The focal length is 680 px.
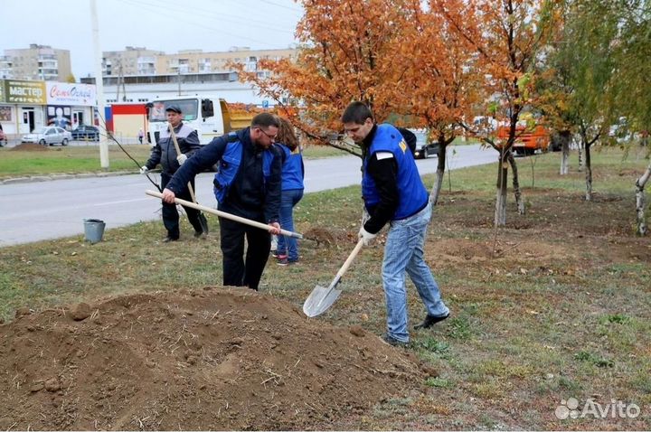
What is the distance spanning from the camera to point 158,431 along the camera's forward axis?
3.57 metres

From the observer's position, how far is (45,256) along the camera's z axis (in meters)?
8.36

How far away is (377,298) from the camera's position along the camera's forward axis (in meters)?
6.56

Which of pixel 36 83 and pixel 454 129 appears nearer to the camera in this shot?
pixel 454 129

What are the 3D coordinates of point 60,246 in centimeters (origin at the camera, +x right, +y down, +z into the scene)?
(-353, 40, 903)

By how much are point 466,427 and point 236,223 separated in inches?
108

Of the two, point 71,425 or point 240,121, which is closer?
point 71,425

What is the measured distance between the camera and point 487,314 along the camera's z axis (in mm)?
6027

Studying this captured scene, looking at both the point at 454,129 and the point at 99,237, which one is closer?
the point at 99,237

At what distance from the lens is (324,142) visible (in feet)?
33.9

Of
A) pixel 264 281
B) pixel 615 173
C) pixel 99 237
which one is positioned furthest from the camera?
pixel 615 173

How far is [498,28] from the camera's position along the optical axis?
32.4 feet

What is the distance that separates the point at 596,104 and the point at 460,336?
5.06 meters

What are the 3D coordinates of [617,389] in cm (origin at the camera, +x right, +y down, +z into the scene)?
(185, 110, 432)

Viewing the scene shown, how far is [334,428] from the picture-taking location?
376 cm

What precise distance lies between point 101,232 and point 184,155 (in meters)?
1.65

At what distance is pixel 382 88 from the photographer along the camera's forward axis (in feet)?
30.5

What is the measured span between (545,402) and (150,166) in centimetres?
666

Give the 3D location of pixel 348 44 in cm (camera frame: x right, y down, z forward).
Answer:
(32, -236, 935)

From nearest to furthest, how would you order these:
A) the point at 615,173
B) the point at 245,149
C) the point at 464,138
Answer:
the point at 245,149
the point at 464,138
the point at 615,173

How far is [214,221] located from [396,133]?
6.93m

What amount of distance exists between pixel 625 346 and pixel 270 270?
13.1 feet

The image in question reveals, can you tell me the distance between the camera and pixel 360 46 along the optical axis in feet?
30.9
